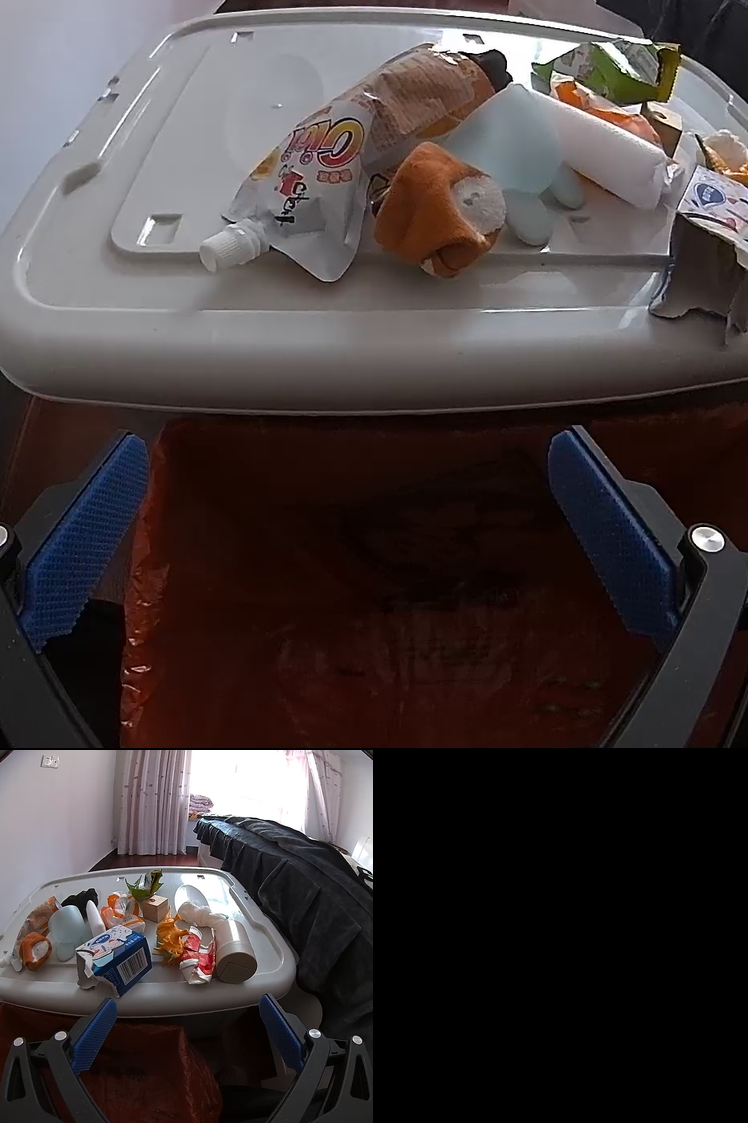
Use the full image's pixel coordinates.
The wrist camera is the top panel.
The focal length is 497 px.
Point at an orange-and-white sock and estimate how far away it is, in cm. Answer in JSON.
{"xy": [440, 212], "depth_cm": 19.7}
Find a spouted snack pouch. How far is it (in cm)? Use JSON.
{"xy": [347, 156], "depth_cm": 21.6}
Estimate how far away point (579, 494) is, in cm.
9.2
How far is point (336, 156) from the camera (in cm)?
21.7
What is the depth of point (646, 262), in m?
0.23
